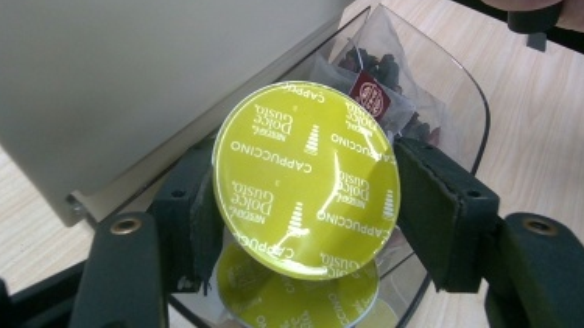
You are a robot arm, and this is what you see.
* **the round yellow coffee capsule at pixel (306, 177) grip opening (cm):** 4.6
